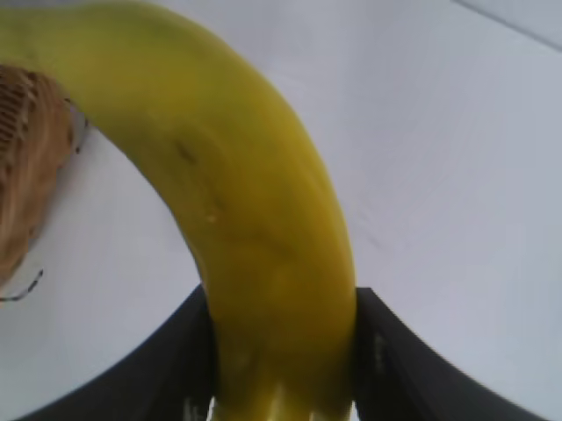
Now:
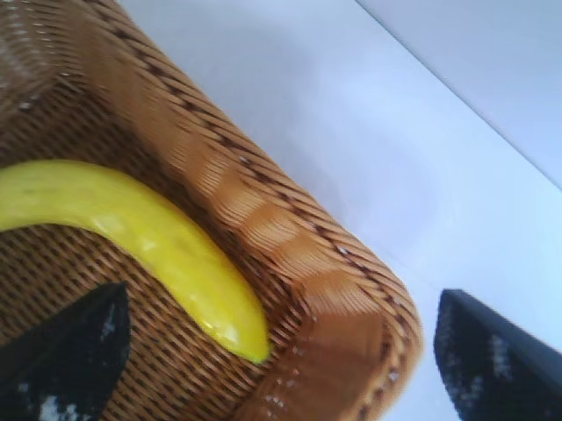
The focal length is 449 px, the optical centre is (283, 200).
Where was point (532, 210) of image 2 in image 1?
out of view
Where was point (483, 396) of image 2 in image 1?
on the gripper
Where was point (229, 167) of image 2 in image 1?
out of view
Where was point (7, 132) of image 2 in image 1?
out of view
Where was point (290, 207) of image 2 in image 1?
out of view
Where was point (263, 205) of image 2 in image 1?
out of view
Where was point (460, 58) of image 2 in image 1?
out of view
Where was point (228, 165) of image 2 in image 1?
out of view
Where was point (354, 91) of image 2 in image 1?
out of view
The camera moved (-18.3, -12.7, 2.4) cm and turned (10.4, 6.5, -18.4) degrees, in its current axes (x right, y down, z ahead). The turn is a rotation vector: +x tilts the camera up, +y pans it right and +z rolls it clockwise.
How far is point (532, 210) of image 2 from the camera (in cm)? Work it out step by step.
Same point in image 1: out of view, so can't triangulate
Estimated depth ≈ 31.0 cm
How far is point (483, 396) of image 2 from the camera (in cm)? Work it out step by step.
Same point in image 1: it moves with the camera, so can't triangulate
Estimated depth ≈ 9.8 cm
